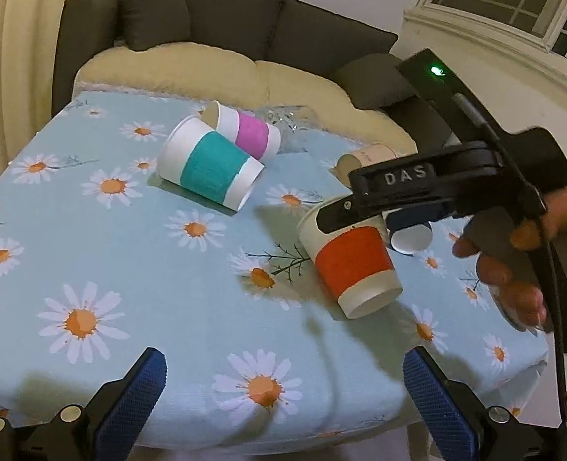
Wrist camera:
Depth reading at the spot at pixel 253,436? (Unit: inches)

approximately 7 inches

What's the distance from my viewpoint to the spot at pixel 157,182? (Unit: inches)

approximately 12 inches

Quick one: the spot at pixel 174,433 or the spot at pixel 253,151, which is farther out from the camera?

the spot at pixel 253,151

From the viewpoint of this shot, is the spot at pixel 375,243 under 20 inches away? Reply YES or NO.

YES

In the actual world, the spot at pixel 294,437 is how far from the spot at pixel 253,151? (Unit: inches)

approximately 12 inches

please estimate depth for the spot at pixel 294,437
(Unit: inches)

approximately 8 inches

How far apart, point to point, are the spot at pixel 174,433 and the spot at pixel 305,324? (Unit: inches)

approximately 5 inches

